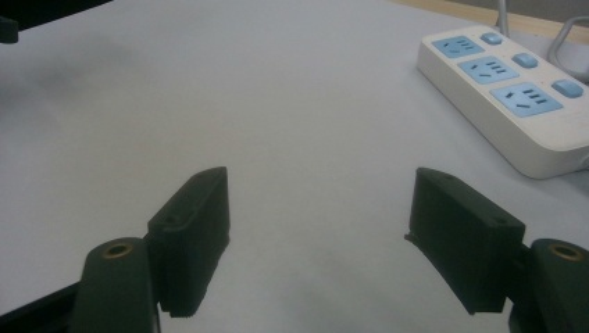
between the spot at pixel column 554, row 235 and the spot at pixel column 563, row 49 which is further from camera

the spot at pixel column 563, row 49

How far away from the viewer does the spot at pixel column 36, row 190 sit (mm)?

approx. 236 millimeters

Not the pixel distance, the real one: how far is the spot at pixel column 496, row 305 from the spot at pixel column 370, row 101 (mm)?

approx. 226 millimeters

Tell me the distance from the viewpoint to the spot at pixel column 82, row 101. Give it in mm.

approx. 314 millimeters

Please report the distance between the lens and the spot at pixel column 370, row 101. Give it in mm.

approx. 276 millimeters

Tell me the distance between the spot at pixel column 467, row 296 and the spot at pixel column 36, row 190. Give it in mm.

approx. 294 millimeters

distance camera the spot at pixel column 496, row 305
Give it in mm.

approx. 71 millimeters

